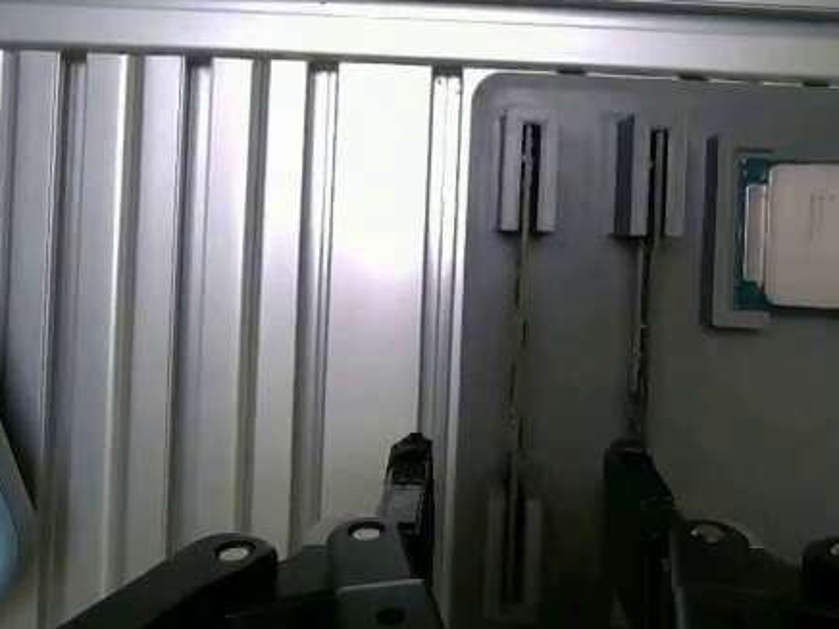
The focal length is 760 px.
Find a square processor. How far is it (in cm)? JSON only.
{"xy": [826, 224], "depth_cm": 22.0}
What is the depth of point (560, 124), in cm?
23.3
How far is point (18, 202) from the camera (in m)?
0.235
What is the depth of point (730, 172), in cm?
22.3
